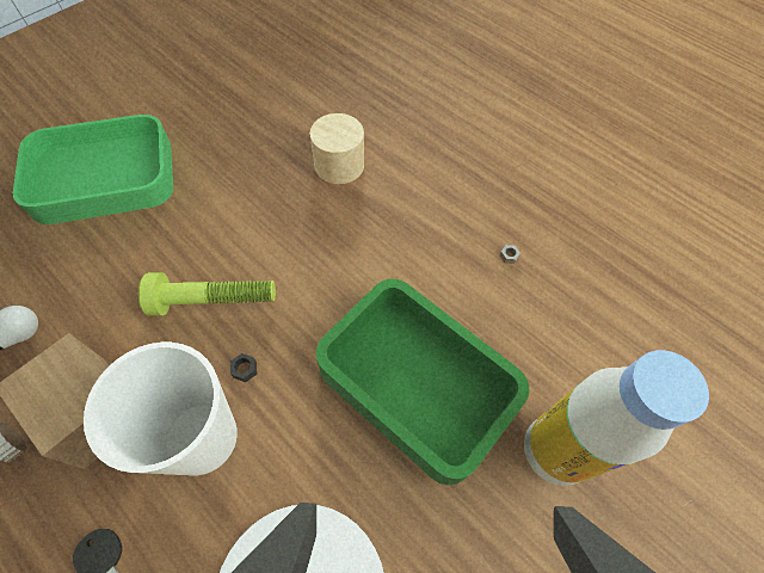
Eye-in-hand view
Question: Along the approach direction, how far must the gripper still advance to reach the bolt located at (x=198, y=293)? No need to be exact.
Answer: approx. 204 mm

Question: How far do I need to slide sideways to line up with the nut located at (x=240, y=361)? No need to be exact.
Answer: left by 118 mm

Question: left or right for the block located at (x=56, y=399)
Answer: left

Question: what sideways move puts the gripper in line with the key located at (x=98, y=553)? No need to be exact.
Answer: left by 182 mm

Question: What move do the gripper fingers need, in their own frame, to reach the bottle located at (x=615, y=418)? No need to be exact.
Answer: right by 85 mm, then up by 3 mm, then forward by 82 mm

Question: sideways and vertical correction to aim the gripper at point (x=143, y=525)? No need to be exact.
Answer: left by 161 mm, then down by 86 mm

